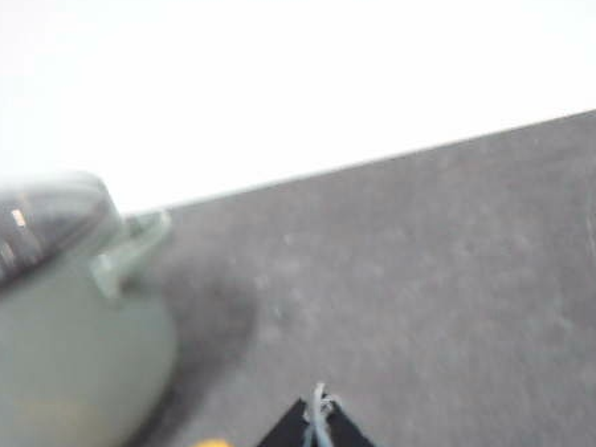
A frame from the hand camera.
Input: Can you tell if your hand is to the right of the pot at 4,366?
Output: yes
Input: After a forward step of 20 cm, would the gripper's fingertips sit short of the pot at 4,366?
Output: no
